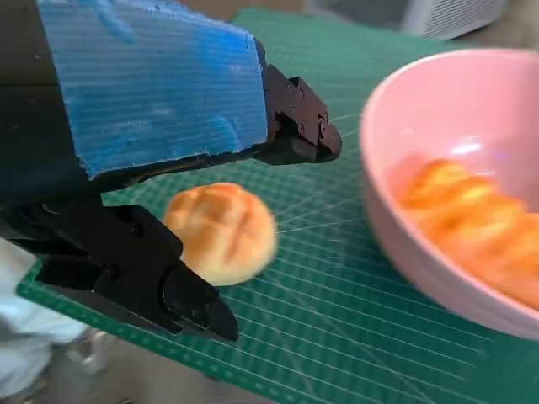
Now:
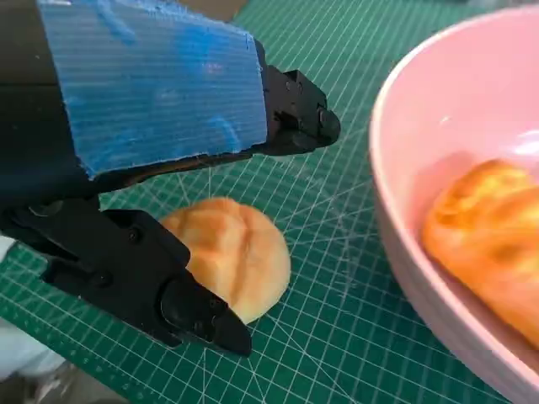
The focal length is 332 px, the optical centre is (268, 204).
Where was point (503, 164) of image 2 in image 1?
[447, 162]
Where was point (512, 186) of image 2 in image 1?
[453, 177]
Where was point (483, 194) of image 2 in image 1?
[434, 184]
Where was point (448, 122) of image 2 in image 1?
[406, 132]
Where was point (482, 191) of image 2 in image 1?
[433, 181]
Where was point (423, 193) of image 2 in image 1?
[391, 185]
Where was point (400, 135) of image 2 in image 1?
[375, 143]
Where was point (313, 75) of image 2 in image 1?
hidden
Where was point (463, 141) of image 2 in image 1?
[417, 146]
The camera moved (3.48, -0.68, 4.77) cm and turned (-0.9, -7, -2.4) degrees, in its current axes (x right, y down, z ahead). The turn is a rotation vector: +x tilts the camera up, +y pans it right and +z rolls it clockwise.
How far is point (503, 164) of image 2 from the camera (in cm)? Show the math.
In image 1: (447, 162)
Lens distortion: small
Without the rotation = (447, 162) rotated by (0.9, 7, 2.4) degrees = (506, 162)
Disparity in x = 506 - 503 = 3 px, too small to triangulate
Depth: about 16.7 cm
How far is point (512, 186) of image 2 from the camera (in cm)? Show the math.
In image 1: (453, 177)
Lens distortion: small
Without the rotation = (453, 177) rotated by (0.9, 7, 2.4) degrees = (512, 179)
Disparity in y = 179 - 186 = -7 px, too small to triangulate
Depth: about 15.5 cm
